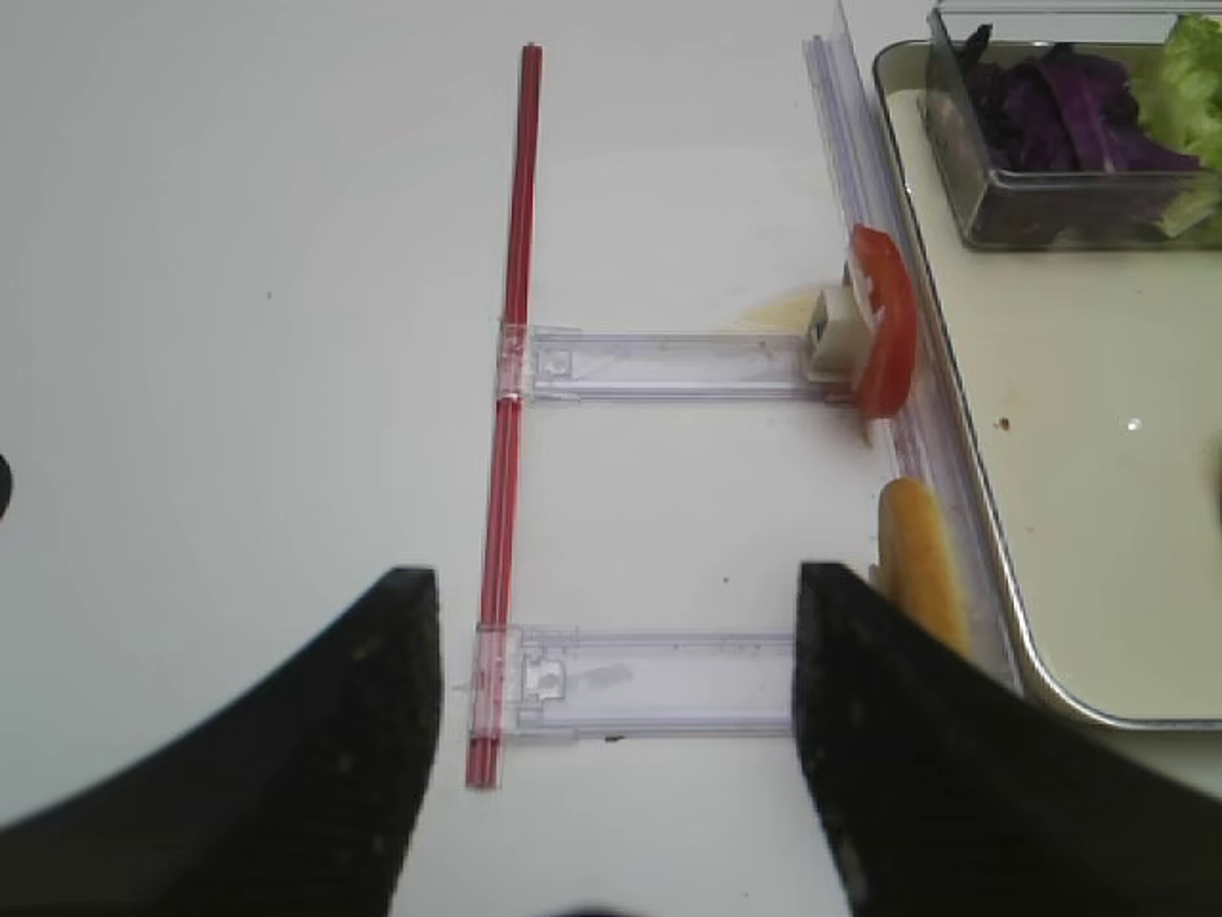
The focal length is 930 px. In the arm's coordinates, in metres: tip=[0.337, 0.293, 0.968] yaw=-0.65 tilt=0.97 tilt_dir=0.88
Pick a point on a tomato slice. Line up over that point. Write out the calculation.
Tomato slice: pixel (883, 316)
Spot straight below the gripper: (583, 880)
Error right in the picture ≈ 0.108 m
Error up in the picture ≈ 0.178 m
Picture right, in the arm's axes = (cos(yaw), sin(yaw)) = (cos(-0.65), sin(-0.65)) = (0.796, -0.605)
Picture up, in the arm's axes = (-sin(yaw), cos(yaw)) = (0.605, 0.796)
Move = error right × picture right + error up × picture up = 0.108 × (0.796, -0.605) + 0.178 × (0.605, 0.796) = (0.194, 0.076) m
Goal = tip + move = (0.337, 0.293) + (0.194, 0.076) = (0.531, 0.369) m
Distance to move = √(0.194² + 0.076²) = 0.208 m
Already lined up (within 0.02 m)? 0.208 ≥ 0.02, so no
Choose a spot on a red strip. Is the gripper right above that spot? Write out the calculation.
Red strip: pixel (505, 459)
Spot straight below the gripper: (583, 880)
Error right in the picture ≈ -0.032 m
Error up in the picture ≈ 0.151 m
Picture right, in the arm's axes = (cos(yaw), sin(yaw)) = (cos(-0.65), sin(-0.65)) = (0.796, -0.605)
Picture up, in the arm's axes = (-sin(yaw), cos(yaw)) = (0.605, 0.796)
Move = error right × picture right + error up × picture up = -0.032 × (0.796, -0.605) + 0.151 × (0.605, 0.796) = (0.066, 0.140) m
Goal = tip + move = (0.337, 0.293) + (0.066, 0.140) = (0.403, 0.433) m
Distance to move = √(0.066² + 0.140²) = 0.155 m
Lined up (within 0.02 m)? 0.155 ≥ 0.02, so no
